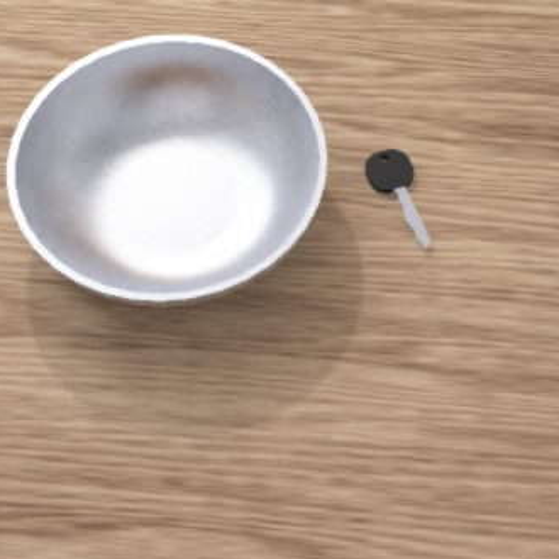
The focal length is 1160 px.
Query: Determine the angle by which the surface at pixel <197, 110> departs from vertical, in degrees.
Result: 57
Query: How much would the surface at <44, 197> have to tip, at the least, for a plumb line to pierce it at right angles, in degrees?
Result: 48
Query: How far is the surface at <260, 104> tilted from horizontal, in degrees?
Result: 50
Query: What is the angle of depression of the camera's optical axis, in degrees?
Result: 61
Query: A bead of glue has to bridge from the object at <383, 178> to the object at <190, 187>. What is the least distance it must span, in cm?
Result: 3
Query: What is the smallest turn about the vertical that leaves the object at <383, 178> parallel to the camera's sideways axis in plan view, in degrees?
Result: 71
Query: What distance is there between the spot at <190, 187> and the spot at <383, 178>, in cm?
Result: 9
